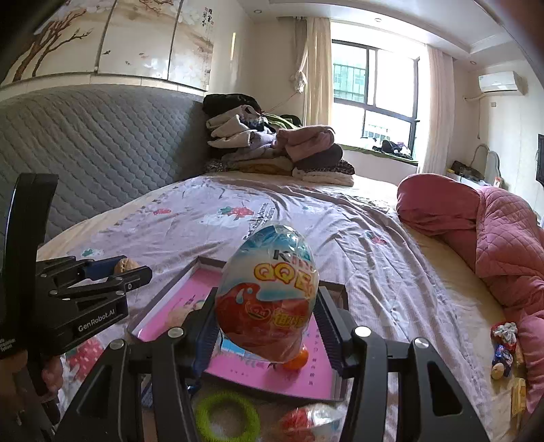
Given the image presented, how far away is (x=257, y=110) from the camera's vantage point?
4.243ft

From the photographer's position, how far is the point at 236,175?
115.4cm

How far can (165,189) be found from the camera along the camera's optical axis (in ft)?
2.89

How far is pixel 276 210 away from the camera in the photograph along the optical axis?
2.324ft

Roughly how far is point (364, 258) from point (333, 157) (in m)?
0.85

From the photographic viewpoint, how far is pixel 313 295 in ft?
0.32

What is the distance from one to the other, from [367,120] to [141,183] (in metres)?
3.37

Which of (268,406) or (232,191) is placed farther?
(232,191)

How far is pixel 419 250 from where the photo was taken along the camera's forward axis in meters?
0.52

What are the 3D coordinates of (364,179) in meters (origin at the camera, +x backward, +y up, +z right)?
(-1.431, 0.449, 0.718)

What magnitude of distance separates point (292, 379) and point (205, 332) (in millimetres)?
208

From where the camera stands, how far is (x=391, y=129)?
269.1 centimetres

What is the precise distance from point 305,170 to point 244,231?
785mm

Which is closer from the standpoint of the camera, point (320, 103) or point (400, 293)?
point (400, 293)

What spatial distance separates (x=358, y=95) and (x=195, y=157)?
2958 millimetres

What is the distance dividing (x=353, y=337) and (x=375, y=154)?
296.3 centimetres

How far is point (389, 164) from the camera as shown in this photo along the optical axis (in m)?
2.39

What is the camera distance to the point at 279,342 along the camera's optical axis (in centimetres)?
9.0

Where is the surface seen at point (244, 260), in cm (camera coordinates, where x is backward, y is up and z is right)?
(-9.8, -1.1, -1.2)

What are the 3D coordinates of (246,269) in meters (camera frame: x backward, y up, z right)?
(-0.094, -0.015, -0.011)

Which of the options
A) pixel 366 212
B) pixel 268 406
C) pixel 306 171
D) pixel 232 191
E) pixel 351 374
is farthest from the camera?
pixel 306 171

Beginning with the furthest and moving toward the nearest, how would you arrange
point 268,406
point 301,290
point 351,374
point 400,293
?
1. point 400,293
2. point 268,406
3. point 301,290
4. point 351,374

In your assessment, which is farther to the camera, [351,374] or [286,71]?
[286,71]
